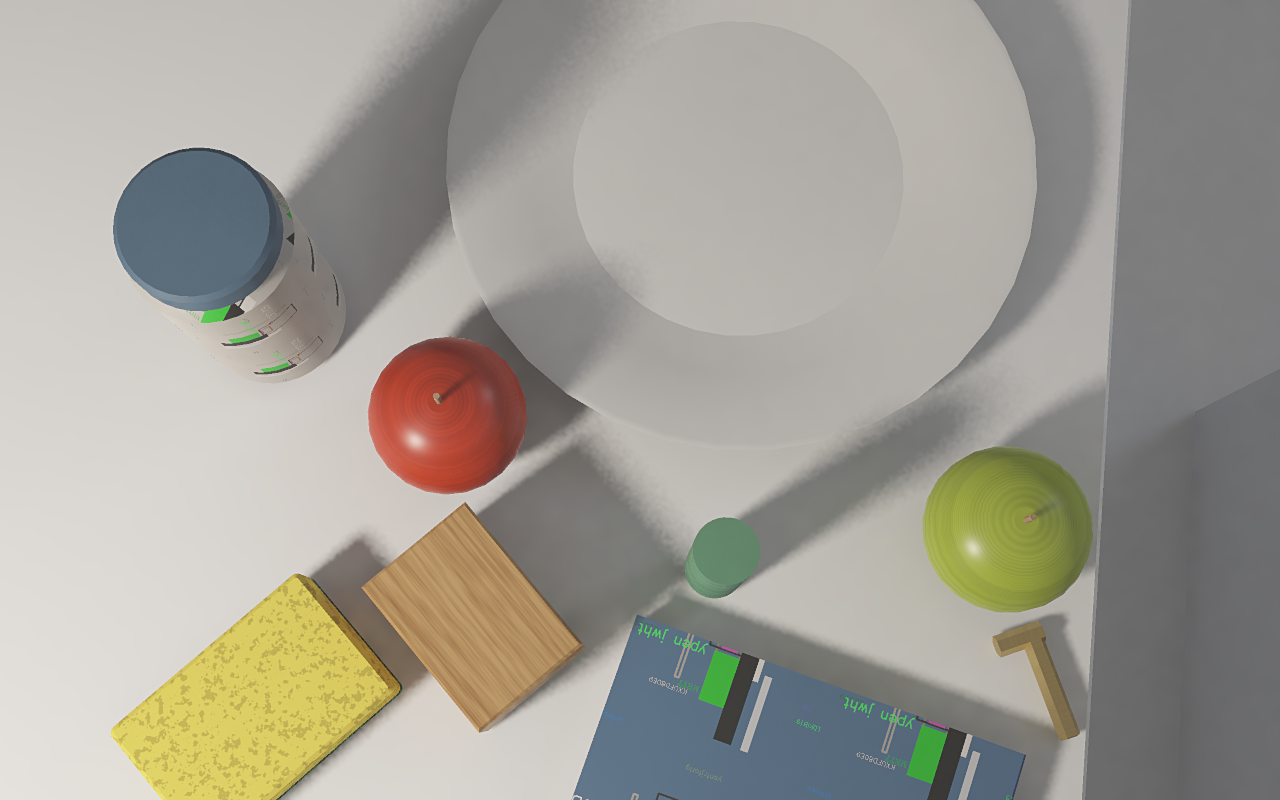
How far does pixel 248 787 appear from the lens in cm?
59.7

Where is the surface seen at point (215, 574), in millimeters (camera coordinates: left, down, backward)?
(181, 75, -640)

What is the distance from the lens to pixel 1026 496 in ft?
1.932

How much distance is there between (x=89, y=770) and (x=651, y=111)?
14.68 inches

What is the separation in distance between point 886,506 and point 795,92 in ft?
0.631

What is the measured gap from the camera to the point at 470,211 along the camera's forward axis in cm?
65.1

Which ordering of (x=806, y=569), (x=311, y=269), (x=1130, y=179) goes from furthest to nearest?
1. (x=1130, y=179)
2. (x=806, y=569)
3. (x=311, y=269)

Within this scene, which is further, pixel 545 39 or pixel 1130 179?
pixel 1130 179

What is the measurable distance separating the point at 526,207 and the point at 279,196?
0.136 m

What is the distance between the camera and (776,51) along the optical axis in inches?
27.02

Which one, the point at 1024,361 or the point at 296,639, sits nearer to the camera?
the point at 296,639

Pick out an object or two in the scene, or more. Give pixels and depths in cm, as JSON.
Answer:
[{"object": "block", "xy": [473, 618], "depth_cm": 59.4}, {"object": "cylinder", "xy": [722, 557], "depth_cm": 56.8}]

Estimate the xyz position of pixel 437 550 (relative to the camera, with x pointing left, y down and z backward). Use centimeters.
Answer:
(8.1, 6.0, -59.9)

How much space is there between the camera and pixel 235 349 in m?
0.589

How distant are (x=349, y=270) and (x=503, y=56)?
117 mm

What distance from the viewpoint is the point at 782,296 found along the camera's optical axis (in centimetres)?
66.3

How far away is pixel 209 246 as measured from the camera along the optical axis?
53.2cm

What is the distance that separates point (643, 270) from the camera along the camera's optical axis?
2.182ft
